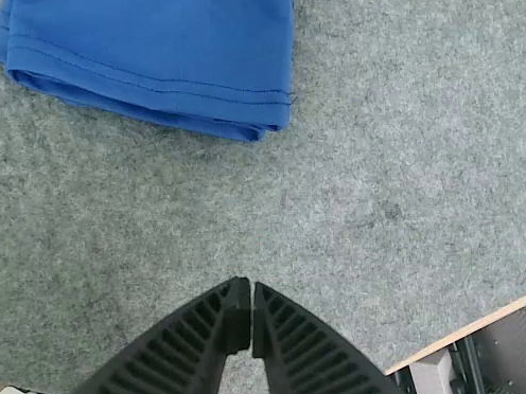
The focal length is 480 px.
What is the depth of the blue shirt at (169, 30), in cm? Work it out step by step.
Real size ~ 14.1 cm
Endpoints: (2, 2), (291, 52)
Apparent size = sqrt((291 - 2)**2 + (52 - 2)**2) = 293 px
Depth = focal length * real size / apparent size = 480 * 14.1 / 293 = 23.1 cm
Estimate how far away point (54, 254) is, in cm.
25.1
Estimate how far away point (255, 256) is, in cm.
29.1
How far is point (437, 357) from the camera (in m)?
0.95
